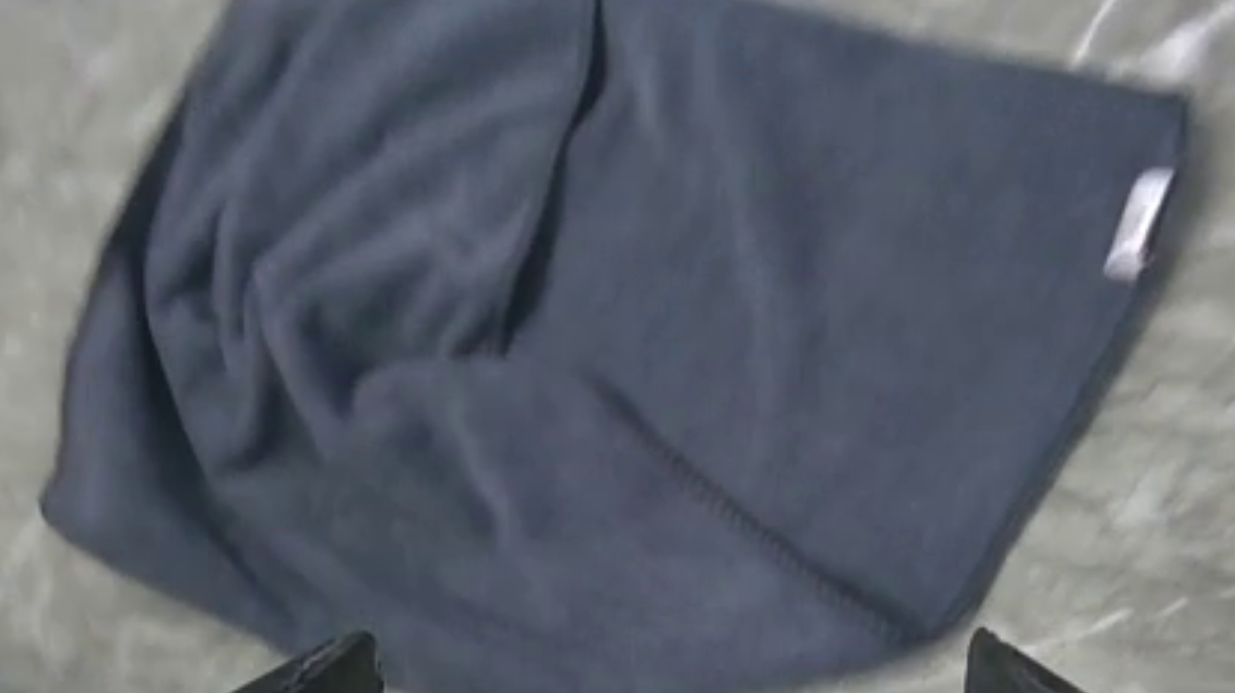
Q1. Measure the width of the cloth at (581, 331) from the image. Report lengths in cm. Leave out the unit.
A1. 26.5

Q2. Which is farther away in this picture, the cloth at (581, 331) or the small white label?
A2. cloth

